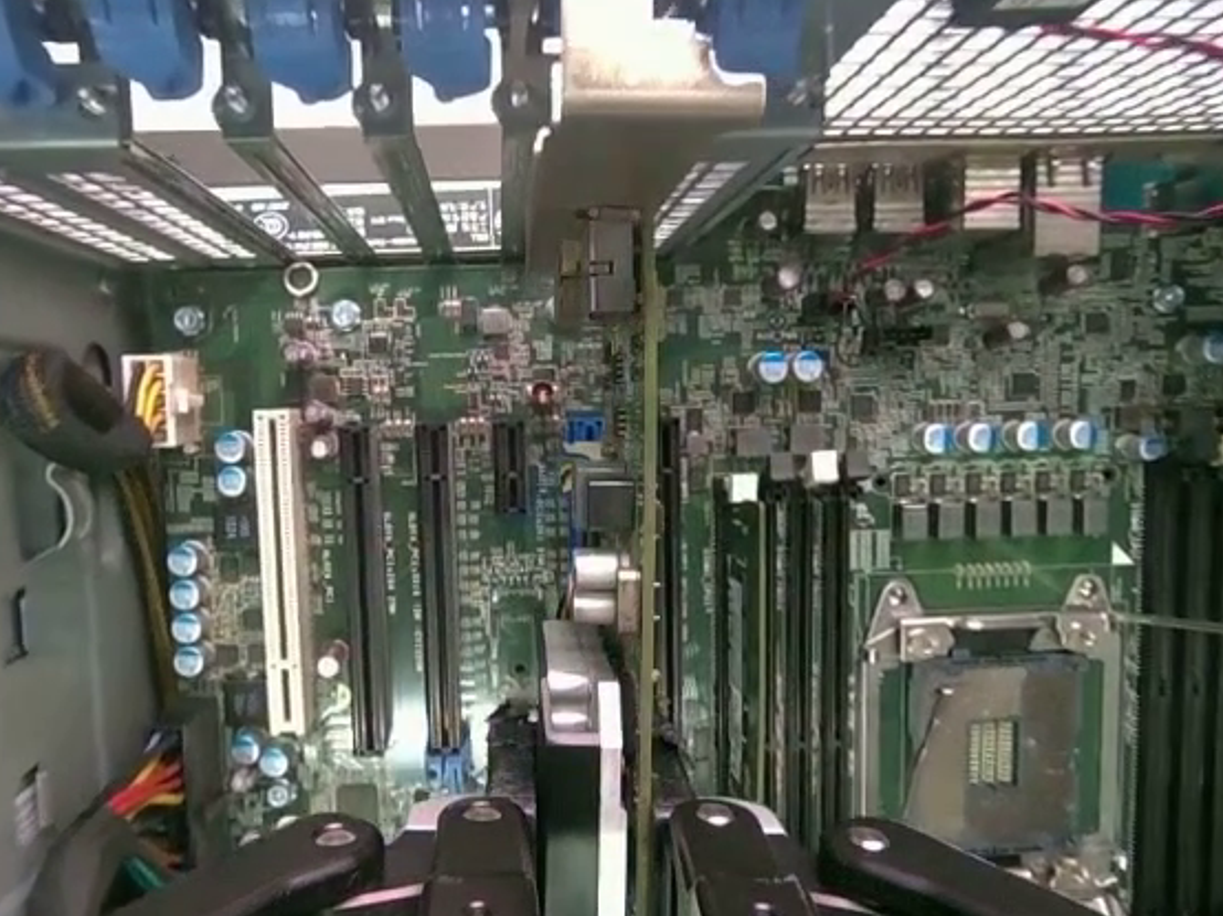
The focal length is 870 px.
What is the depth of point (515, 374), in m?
0.24
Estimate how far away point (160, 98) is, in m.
0.12
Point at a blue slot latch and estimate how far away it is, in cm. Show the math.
Location: (307, 27)
Edge pixels: (254, 41), (342, 22)
Span in the image = sqrt((342 - 254)^2 + (41 - 22)^2) = 90 px
True span ≈ 1.2 cm
Depth = focal length * true span / span in the image = 870 * 1.2 / 90 = 11.6 cm
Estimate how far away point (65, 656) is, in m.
0.20
